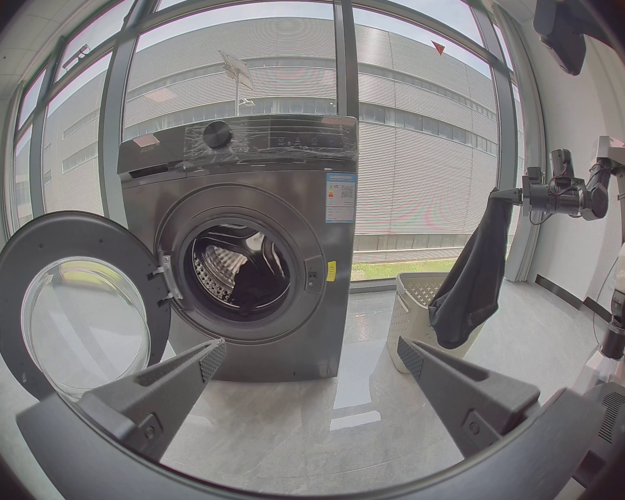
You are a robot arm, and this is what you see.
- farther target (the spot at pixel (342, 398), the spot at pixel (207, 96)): The spot at pixel (207, 96).
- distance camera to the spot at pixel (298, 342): 52.4cm.
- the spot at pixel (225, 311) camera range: 50.7cm.
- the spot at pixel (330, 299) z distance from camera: 48.2cm.
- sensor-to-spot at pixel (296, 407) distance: 51.2cm.
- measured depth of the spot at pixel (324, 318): 50.2cm.
